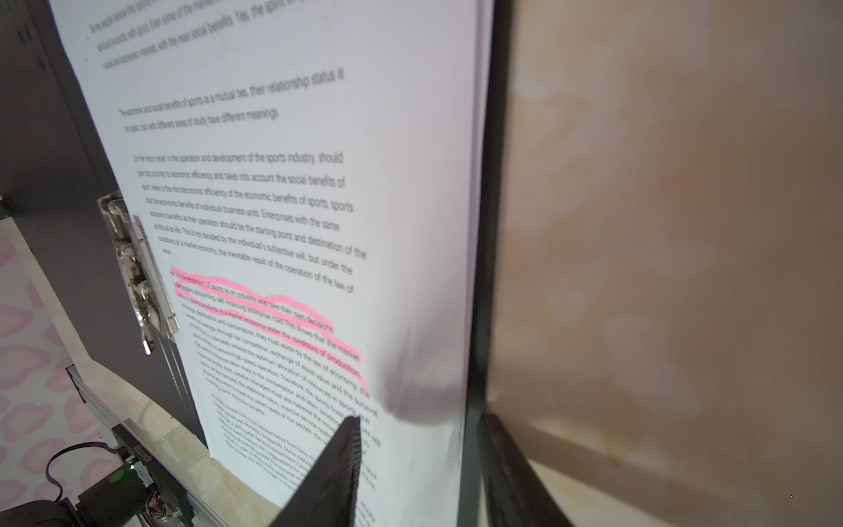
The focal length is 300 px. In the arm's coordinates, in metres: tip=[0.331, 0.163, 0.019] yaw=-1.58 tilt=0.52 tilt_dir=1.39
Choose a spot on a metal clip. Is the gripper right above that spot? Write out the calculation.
Metal clip: pixel (138, 269)
Going straight down, the gripper lands at: (429, 407)
Offset right in the picture ≈ -0.197 m
Offset up in the picture ≈ 0.012 m
Picture right, in the arm's axes = (cos(yaw), sin(yaw)) = (cos(-1.58), sin(-1.58)) = (-0.009, -1.000)
Picture up, in the arm's axes = (-sin(yaw), cos(yaw)) = (1.000, -0.009)
Move = offset right × picture right + offset up × picture up = -0.197 × (-0.009, -1.000) + 0.012 × (1.000, -0.009) = (0.014, 0.197) m
Target = tip + move = (0.331, 0.163) + (0.014, 0.197) = (0.345, 0.360) m
Length of the move = √(0.014² + 0.197²) = 0.197 m
Lined up (within 0.02 m)? 0.197 ≥ 0.02, so no
